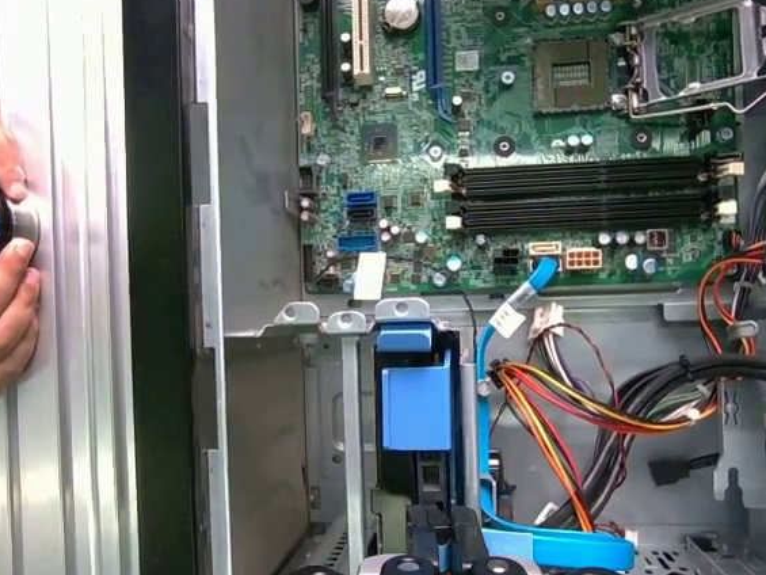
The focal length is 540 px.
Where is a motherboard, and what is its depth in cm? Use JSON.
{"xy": [479, 145], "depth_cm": 30.5}
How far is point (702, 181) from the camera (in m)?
0.284
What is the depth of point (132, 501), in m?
0.352
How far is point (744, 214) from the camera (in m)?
0.291
